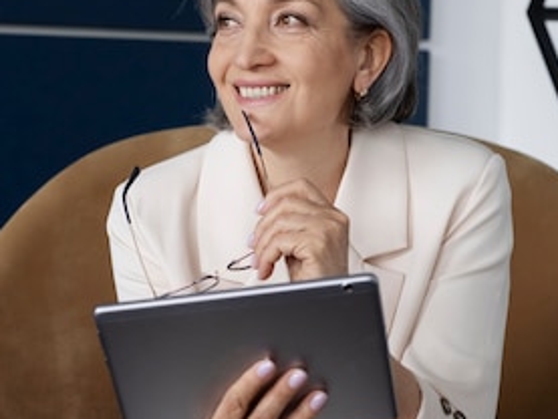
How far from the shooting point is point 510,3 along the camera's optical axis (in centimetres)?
398

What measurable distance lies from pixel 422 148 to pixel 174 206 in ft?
1.10

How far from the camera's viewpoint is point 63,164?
348cm

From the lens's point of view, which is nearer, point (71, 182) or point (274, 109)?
point (274, 109)

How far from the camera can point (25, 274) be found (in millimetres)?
2415

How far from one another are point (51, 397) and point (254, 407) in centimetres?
73

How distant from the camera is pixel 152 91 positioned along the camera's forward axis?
11.7 feet

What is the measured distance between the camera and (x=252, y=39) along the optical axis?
2066 millimetres

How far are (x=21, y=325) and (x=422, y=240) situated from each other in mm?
619

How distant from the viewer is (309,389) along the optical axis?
67.7 inches

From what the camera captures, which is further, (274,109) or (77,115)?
(77,115)

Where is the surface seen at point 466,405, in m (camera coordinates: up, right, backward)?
(-0.23, 0.22, -2.03)

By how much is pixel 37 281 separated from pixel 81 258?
75mm

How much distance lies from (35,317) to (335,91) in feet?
1.94

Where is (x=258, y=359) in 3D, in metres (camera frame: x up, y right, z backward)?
(-0.15, -0.02, -1.70)

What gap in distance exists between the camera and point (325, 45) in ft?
6.87

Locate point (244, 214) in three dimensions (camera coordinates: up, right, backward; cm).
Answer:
(-1, -4, -213)

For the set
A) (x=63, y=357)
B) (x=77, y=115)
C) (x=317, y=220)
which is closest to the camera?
(x=317, y=220)

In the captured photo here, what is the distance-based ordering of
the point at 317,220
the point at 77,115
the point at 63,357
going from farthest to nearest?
the point at 77,115 → the point at 63,357 → the point at 317,220

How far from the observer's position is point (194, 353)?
169cm

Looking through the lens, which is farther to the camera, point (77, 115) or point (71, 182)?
point (77, 115)

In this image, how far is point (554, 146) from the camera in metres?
3.86

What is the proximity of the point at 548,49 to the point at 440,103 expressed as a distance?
67 cm
